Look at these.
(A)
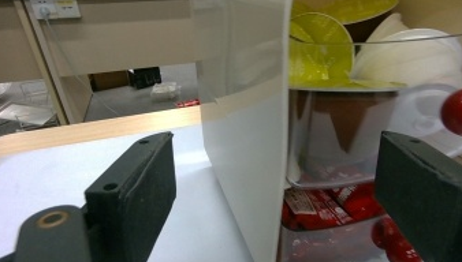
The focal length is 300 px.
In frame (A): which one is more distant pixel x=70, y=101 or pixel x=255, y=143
pixel x=70, y=101
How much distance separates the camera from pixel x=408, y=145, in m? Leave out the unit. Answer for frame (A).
0.08
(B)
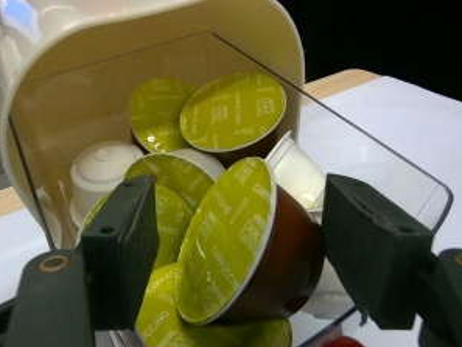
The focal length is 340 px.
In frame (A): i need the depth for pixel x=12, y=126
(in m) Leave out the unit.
1.59
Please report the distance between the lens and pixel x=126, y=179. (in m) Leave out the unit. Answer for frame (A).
0.07
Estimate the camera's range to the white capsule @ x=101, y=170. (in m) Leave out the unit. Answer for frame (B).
0.16
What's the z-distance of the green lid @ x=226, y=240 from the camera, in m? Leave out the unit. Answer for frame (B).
0.09
